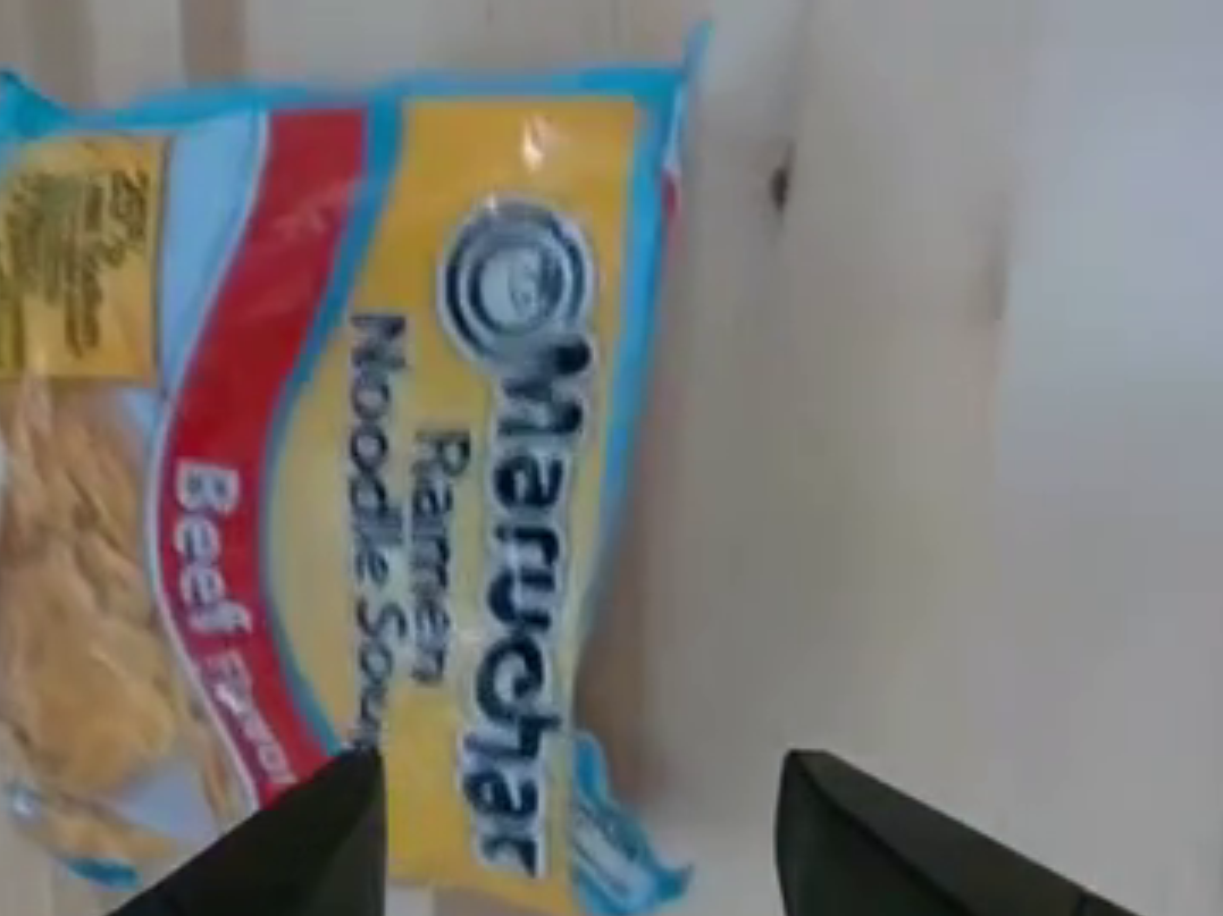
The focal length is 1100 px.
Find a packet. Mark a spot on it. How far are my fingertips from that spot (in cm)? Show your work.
Where the fingertips would meet: pixel (584, 797), depth ~ 10.9 cm
Packet: pixel (308, 287), depth ~ 15.3 cm
Ahead = object depth - fingertip depth = 15.3 - 10.9 = 4.4 cm
Right of the fingertips ~ -3.4 cm
Down from the fingertips ~ -6.4 cm
Distance = sqrt(ahead**2 + right**2 + down**2) = sqrt(4.4**2 + (-3.4)**2 + (-6.4)**2) = 8.5 cm
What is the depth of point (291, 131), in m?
0.154
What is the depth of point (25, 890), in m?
0.242
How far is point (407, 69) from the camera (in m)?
0.176
